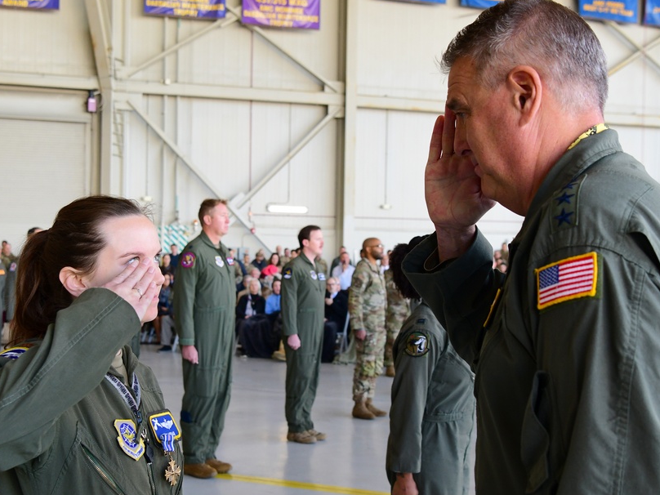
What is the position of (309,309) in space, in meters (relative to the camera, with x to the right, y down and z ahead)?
(-0.19, 0.57, 6.41)

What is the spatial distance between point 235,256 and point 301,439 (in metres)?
8.25

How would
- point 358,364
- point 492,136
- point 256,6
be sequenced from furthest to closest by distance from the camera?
point 256,6 > point 358,364 > point 492,136

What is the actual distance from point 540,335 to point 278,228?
43.7 feet

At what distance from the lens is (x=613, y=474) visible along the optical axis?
828 millimetres

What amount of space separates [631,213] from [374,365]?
245 inches

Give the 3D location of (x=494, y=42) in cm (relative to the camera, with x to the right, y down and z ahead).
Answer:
(27, -33, 111)

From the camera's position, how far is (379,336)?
7401mm

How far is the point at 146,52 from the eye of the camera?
45.0 feet

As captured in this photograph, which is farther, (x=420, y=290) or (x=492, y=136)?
(x=420, y=290)

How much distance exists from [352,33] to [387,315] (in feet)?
23.9

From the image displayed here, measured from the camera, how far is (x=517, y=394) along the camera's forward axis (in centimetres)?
100

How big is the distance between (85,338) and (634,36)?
16063 mm

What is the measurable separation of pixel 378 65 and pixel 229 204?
13.8 feet

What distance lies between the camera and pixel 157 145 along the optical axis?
13804 millimetres

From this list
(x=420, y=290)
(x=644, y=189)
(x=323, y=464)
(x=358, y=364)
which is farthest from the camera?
(x=358, y=364)

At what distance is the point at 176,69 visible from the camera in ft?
45.2

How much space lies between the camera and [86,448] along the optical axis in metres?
1.47

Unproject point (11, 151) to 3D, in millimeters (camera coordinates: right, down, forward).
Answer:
(-6168, -1861, 13547)

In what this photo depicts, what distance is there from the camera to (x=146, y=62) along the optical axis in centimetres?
1354

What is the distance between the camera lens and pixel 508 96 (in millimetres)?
1092

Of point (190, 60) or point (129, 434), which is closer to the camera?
point (129, 434)

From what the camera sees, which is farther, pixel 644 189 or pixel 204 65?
pixel 204 65
